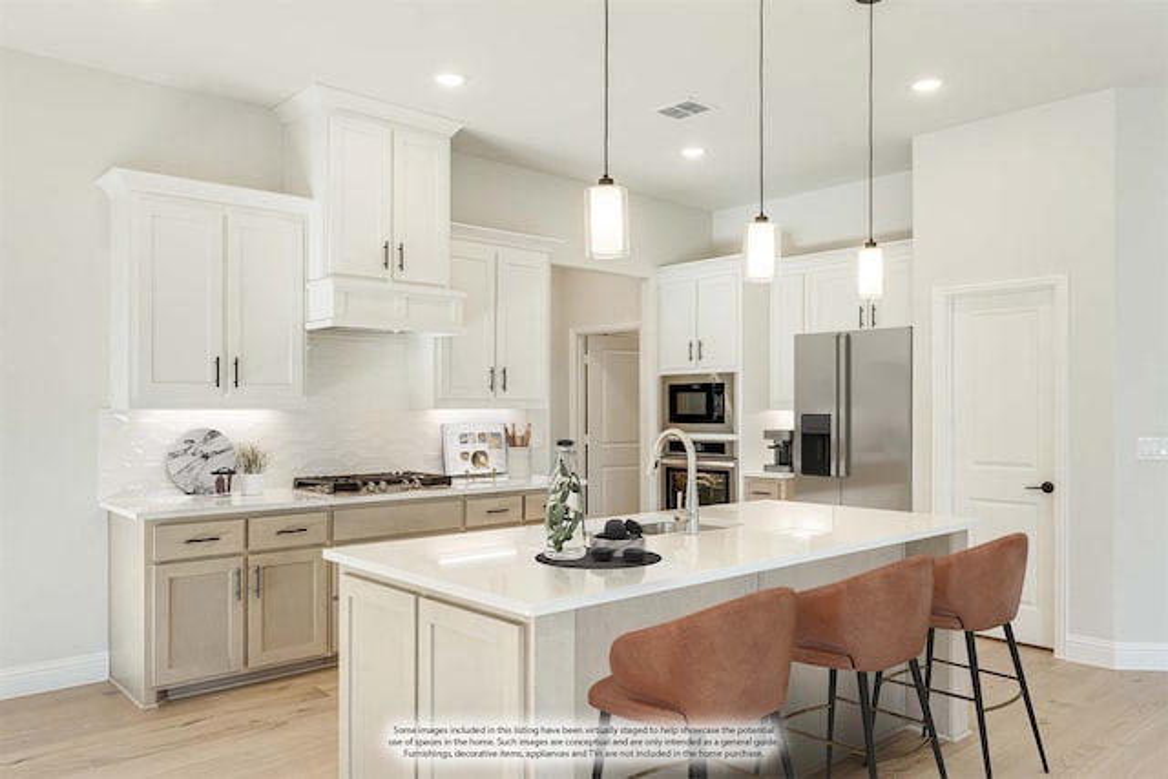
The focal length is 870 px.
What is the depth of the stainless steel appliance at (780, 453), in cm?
616.4
